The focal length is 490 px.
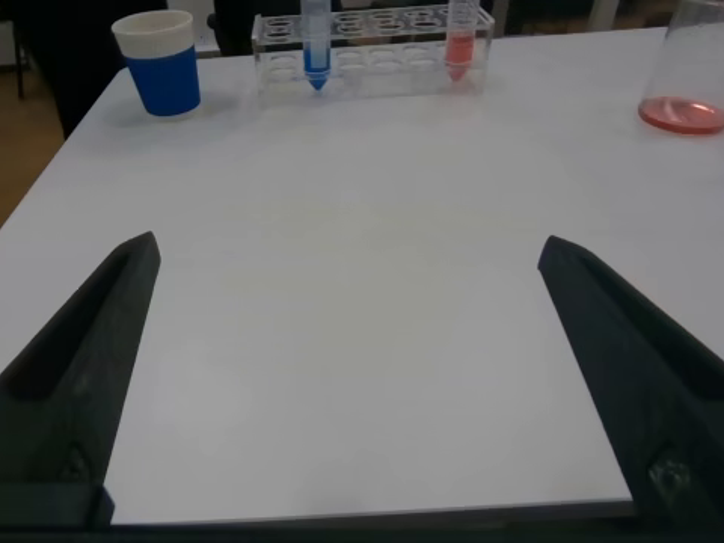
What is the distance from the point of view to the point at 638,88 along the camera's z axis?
1.748 feet

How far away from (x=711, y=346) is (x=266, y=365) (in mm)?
244

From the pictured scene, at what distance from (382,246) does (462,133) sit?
182 mm

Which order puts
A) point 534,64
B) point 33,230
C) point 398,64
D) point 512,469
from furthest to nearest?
1. point 534,64
2. point 398,64
3. point 33,230
4. point 512,469

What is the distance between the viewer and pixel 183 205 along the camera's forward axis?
1.236 feet

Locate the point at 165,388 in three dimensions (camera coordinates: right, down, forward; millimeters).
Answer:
(-106, 63, 252)

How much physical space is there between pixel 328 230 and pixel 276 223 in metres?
0.039

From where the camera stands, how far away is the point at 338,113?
494 mm

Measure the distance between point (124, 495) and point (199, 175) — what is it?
0.898 ft

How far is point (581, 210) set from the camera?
0.375 m

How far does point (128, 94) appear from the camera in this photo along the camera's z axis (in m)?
0.535

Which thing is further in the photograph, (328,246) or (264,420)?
(328,246)

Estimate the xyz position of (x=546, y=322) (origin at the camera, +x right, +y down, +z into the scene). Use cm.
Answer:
(10.6, 2.9, 29.3)

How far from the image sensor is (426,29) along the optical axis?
0.517m

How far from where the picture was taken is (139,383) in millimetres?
254

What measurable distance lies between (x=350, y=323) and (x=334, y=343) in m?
0.018

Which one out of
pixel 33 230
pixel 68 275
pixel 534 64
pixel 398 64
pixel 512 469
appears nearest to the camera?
pixel 512 469

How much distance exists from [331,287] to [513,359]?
0.377ft

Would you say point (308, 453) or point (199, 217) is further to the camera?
point (199, 217)

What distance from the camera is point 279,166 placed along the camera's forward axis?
42.0 cm

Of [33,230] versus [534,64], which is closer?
[33,230]

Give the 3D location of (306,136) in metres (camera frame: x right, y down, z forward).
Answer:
(-0.053, -0.128, 0.459)

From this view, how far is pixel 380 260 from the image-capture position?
1.088ft
